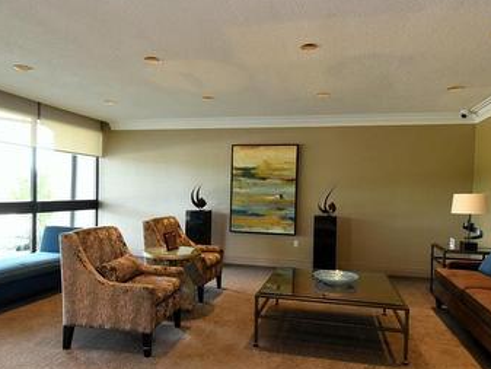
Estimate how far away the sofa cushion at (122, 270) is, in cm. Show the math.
Edge pixels: (102, 276), (139, 261)
Actual size: about 33.9 cm
Size in the image = sqrt((139 - 102)^2 + (276 - 261)^2) = 40 px
Focal length: about 380 px
Distance = focal length * actual size / size in the image = 380 * 33.9 / 40 = 322.1 cm
